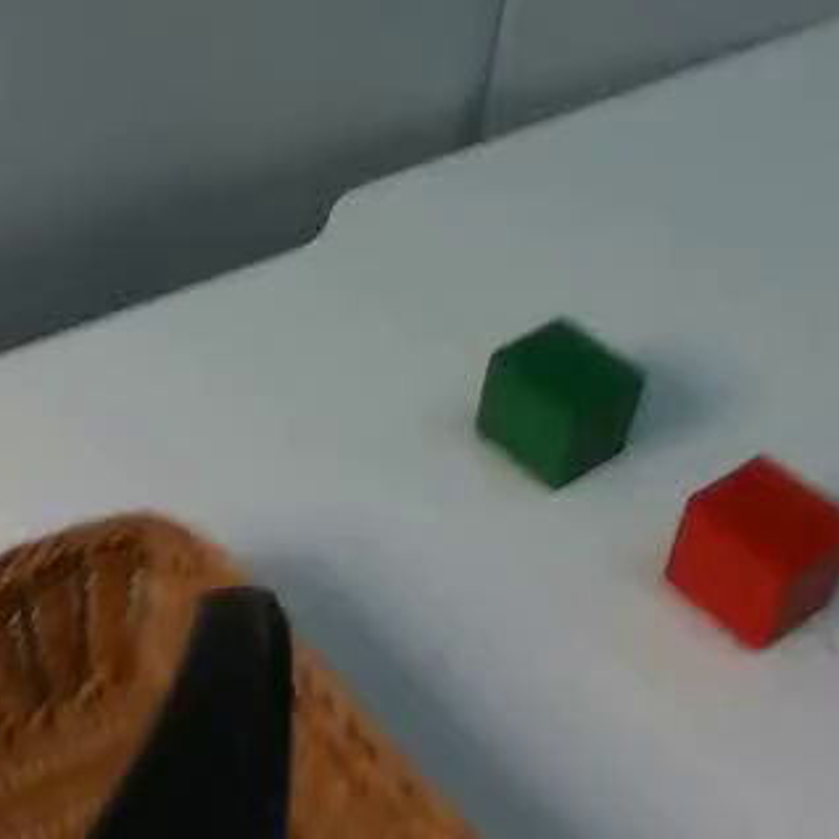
Input: Determine whether the small red cube at pixel <761, 547> is narrower than 200 mm.
[1] No [2] Yes
Output: [2]
Input: Distance of the small green cube at pixel <558, 402> from the lens?
[1] 715 mm [2] 2950 mm [3] 1452 mm
Output: [1]
Input: Range to the small red cube at pixel <761, 547>?
[1] 143 mm [2] 646 mm [3] 68 mm [4] 304 mm
Output: [2]
